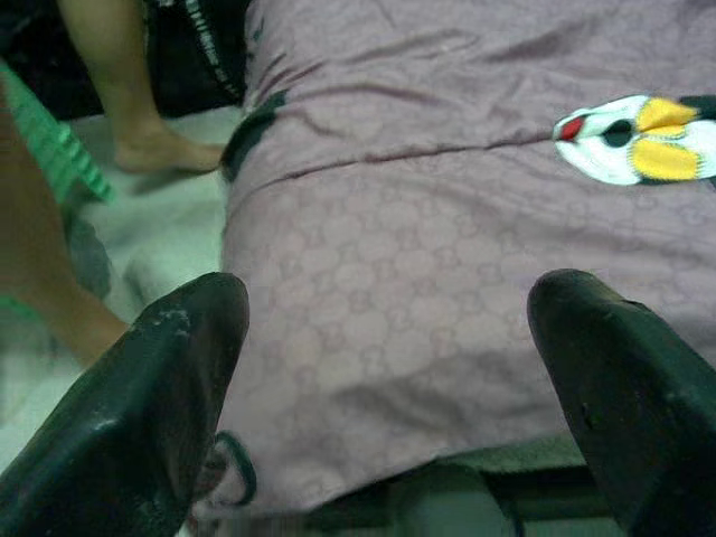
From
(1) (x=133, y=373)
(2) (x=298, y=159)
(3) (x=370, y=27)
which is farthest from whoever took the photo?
(3) (x=370, y=27)

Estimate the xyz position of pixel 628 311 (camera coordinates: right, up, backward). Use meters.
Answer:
(0.043, -0.007, -0.071)

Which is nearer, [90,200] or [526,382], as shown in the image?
[526,382]

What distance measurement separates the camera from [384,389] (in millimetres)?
204

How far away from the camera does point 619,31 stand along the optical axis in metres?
0.385

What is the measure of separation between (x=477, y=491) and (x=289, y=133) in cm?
28.7

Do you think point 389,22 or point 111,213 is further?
point 111,213

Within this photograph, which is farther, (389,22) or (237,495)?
(389,22)

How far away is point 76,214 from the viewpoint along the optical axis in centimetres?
89.7

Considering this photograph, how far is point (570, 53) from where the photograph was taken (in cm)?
37.1

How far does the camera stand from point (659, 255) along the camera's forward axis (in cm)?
21.2

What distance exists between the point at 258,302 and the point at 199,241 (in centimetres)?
64.5

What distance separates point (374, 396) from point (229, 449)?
83mm

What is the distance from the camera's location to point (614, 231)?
0.238 metres

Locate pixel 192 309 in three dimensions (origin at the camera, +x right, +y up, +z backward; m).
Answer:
(-0.027, -0.007, -0.075)

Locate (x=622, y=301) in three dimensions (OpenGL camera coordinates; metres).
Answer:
(0.045, -0.006, -0.076)

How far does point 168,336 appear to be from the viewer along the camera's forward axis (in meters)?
0.067

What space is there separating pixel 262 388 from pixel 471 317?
107 mm

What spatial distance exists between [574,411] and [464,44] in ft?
1.237

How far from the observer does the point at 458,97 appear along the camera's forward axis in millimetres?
344

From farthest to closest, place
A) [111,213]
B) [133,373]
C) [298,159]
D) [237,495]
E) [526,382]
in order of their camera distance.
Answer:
1. [111,213]
2. [298,159]
3. [237,495]
4. [526,382]
5. [133,373]

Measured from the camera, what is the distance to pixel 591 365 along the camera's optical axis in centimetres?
7.5

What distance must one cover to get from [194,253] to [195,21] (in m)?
0.503
